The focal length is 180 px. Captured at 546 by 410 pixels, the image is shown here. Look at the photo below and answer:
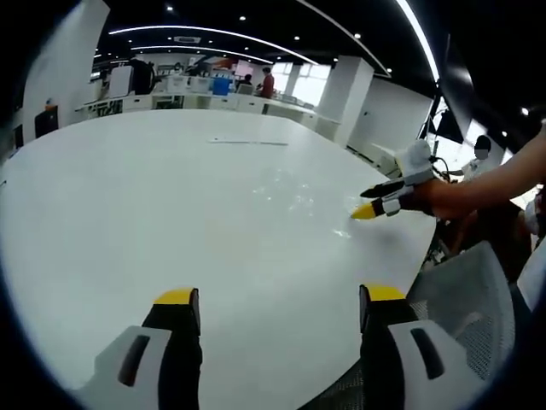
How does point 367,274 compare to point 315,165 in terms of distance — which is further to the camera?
point 315,165

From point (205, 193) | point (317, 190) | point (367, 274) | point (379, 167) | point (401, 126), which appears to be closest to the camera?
point (367, 274)

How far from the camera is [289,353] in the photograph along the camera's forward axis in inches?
5.14

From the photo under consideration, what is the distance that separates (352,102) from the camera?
11.498 feet

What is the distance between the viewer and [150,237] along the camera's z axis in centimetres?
18.7

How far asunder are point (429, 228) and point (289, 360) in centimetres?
62.0

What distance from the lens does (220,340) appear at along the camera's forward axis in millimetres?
126

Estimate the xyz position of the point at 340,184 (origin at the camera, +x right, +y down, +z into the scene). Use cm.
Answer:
(17.8, -5.9, 47.9)

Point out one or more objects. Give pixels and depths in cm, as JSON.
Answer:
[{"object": "bag", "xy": [294, 196], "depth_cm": 35.7}, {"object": "counter", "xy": [128, 222], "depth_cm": 18.8}]

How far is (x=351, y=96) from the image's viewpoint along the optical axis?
3.408 metres

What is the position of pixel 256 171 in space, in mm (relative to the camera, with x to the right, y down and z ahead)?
(-46, -78, 400)

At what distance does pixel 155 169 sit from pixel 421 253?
0.626 metres

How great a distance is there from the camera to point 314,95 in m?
4.787

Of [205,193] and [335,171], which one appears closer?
[205,193]

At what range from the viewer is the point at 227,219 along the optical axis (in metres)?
0.257

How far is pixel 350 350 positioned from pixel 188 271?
202mm

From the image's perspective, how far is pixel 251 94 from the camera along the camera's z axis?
3614 millimetres

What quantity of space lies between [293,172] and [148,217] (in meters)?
0.349
